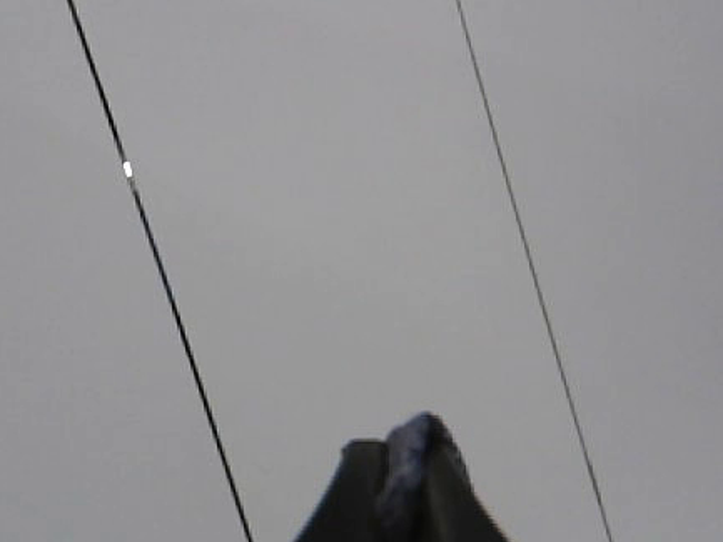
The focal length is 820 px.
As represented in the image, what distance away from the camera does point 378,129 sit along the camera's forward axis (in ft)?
3.039

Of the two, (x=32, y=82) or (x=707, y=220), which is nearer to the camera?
(x=32, y=82)

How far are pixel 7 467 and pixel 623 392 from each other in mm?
703

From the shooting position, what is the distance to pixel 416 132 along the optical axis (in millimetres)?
938

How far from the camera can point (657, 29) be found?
101.1 cm

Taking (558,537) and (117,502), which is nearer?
(117,502)

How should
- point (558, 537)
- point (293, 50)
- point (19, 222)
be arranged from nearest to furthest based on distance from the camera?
point (19, 222) → point (293, 50) → point (558, 537)

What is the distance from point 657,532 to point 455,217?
0.481 metres

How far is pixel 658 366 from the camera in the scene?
1030 mm

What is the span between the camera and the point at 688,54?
102.4cm

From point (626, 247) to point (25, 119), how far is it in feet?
2.282

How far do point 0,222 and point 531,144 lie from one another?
585 millimetres

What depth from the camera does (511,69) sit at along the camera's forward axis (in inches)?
38.00

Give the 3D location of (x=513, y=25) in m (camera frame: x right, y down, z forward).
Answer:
(0.178, -0.287, 0.964)

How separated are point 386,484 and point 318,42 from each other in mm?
852

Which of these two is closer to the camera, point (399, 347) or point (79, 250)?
point (79, 250)

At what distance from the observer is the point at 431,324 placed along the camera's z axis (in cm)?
95.2

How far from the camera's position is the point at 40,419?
2.755 ft

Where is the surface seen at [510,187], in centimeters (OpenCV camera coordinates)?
(17.6, -9.9, 97.2)

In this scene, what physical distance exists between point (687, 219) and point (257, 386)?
0.576 meters

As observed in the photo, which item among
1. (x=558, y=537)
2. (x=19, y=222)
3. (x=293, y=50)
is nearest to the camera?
(x=19, y=222)

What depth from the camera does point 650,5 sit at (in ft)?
3.305

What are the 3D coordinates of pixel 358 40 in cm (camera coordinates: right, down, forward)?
(-0.3, -25.4, 91.6)
